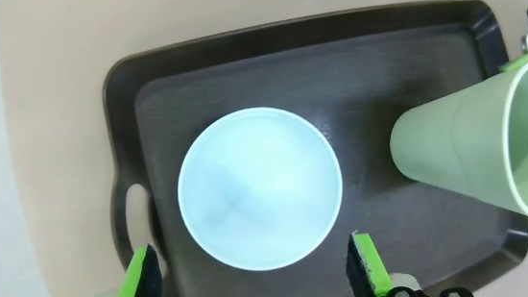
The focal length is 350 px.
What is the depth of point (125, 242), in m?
0.271
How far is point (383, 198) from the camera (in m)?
0.302
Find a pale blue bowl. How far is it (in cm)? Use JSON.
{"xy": [259, 185], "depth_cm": 26.8}
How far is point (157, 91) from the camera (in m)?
0.281
